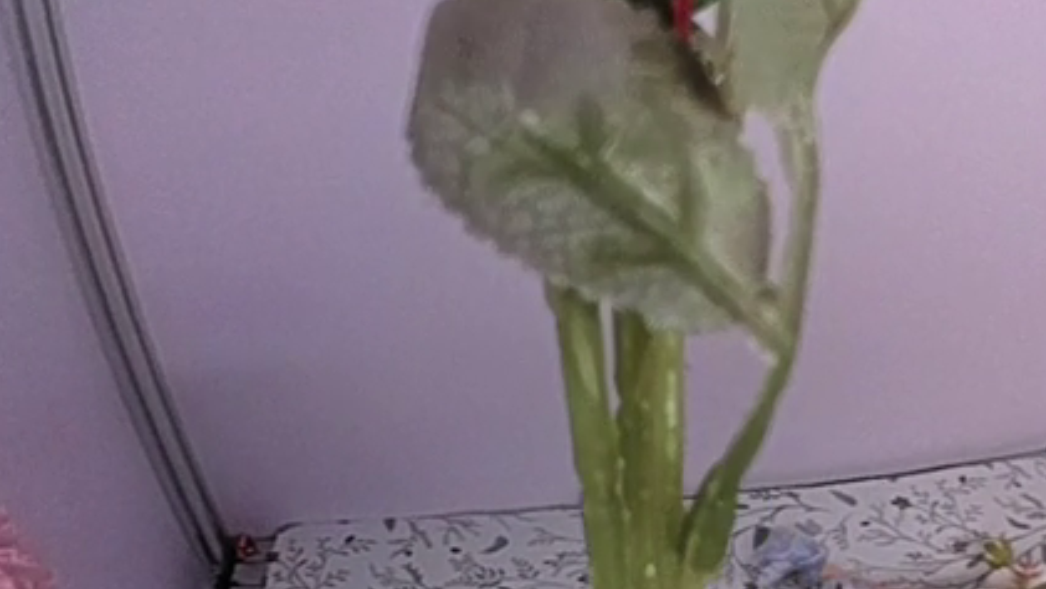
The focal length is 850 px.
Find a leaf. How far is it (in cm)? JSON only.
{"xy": [575, 135], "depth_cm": 5.5}
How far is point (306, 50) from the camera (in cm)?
52.2
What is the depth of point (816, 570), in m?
0.709
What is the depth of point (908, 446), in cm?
82.3
